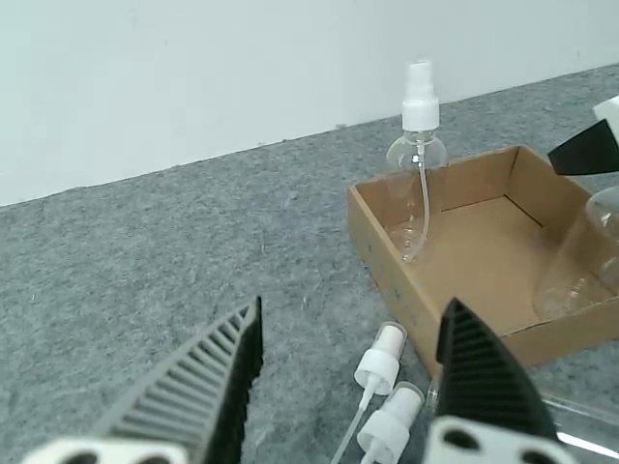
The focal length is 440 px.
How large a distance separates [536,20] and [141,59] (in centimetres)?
43.0

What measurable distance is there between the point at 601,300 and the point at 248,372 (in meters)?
0.253

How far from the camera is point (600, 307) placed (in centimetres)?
22.7

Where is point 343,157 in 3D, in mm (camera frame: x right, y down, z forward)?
(34, -79, 425)

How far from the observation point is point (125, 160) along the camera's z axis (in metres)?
0.440

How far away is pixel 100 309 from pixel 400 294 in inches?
8.15

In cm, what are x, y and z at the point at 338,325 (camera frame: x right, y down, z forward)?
(1.8, 5.6, 27.9)

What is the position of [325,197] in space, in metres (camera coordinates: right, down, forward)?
(0.014, -0.035, 0.377)

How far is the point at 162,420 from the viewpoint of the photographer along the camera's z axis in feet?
0.271

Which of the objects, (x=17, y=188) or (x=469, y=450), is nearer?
(x=469, y=450)

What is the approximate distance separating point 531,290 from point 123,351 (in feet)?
0.875

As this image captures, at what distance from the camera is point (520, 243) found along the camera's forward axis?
1.038 feet

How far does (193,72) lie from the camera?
0.416 metres

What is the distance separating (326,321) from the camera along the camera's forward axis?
281mm

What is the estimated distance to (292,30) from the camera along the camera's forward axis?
0.422 metres

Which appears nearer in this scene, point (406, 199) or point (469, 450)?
point (469, 450)

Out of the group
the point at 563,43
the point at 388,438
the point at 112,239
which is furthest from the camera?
the point at 563,43

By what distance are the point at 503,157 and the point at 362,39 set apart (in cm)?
20.0

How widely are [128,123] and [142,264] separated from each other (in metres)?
0.165

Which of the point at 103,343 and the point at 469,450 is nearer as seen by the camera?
the point at 469,450

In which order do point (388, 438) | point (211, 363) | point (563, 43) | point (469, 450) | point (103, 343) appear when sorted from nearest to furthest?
point (469, 450) → point (211, 363) → point (388, 438) → point (103, 343) → point (563, 43)

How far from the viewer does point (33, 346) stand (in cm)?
29.0

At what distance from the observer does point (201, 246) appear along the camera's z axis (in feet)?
1.128
